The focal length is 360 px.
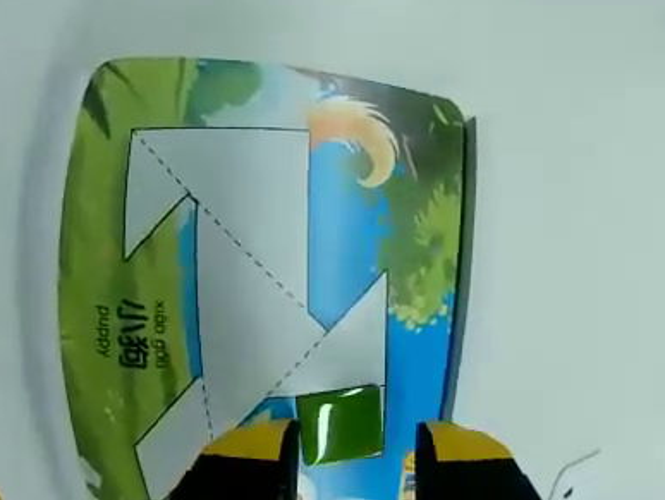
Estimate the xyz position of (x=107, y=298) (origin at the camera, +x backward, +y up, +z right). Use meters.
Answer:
(-0.106, -0.016, -0.077)

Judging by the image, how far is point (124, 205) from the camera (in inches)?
4.25

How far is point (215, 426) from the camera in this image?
11.5 cm

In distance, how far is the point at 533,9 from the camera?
0.17m

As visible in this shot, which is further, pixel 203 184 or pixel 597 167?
pixel 597 167

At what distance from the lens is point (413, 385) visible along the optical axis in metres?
0.13

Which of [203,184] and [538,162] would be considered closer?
[203,184]

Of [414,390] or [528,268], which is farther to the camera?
[528,268]

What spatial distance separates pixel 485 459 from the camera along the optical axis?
0.258ft

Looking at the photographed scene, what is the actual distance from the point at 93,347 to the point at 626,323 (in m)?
0.32

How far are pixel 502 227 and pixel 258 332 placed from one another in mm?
125

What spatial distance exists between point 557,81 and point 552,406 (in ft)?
0.67

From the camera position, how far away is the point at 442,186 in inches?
5.26

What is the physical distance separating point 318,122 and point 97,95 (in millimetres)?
85

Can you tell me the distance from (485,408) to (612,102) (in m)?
0.23

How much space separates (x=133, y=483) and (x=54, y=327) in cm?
6.8

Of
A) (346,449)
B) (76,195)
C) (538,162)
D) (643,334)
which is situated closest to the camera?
(76,195)

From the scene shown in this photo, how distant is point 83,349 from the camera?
104 mm

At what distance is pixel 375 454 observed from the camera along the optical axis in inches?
5.06

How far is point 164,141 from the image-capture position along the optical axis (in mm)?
111

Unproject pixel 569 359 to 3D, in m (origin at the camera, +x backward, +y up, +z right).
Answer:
(-0.185, -0.069, 0.147)

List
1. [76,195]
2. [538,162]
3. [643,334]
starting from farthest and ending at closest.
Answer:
[643,334], [538,162], [76,195]

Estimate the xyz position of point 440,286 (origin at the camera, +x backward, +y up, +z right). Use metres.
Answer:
(-0.134, -0.014, 0.041)
